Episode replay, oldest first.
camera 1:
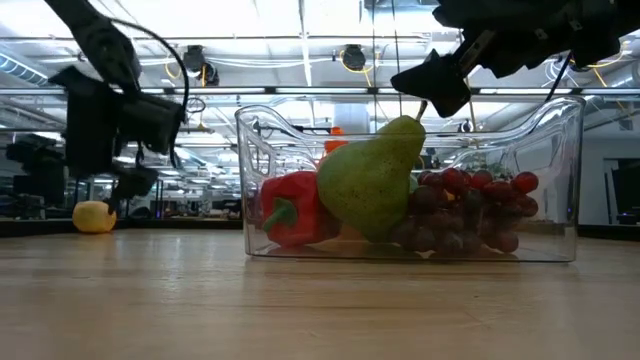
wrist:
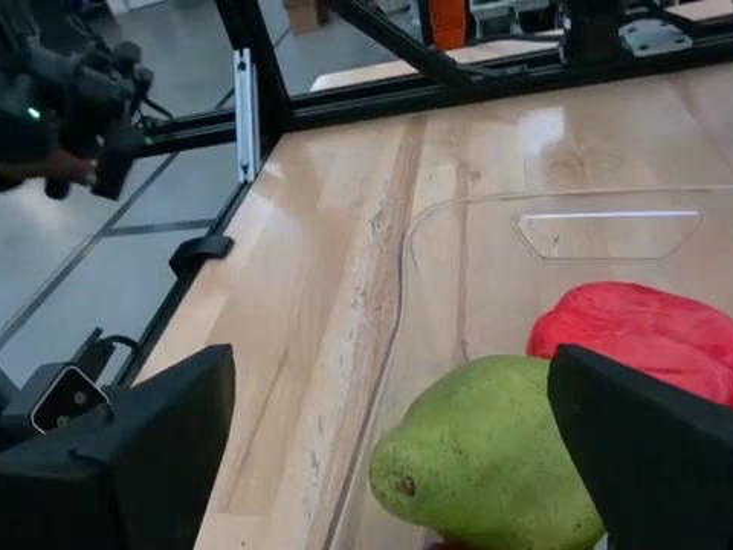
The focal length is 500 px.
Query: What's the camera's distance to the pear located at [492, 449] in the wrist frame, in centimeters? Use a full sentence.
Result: The pear located at [492, 449] in the wrist frame is at a depth of 15.6 centimeters.
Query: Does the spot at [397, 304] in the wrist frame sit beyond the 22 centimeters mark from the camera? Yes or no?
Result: Yes
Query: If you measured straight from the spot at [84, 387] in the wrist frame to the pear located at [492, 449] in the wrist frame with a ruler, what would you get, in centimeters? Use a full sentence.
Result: The spot at [84, 387] in the wrist frame and the pear located at [492, 449] in the wrist frame sit about 26.0 centimeters from each other.
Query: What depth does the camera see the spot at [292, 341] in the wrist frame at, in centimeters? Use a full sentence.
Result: The spot at [292, 341] in the wrist frame appears at a camera distance of 33.5 centimeters.
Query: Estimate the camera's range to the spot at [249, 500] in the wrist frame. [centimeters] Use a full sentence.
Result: The spot at [249, 500] in the wrist frame lies at roughly 25.4 centimeters from the camera.
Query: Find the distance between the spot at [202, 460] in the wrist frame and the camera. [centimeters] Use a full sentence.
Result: The spot at [202, 460] in the wrist frame appears at a camera distance of 8.5 centimeters.
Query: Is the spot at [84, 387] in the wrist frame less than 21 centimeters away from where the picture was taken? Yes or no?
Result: No
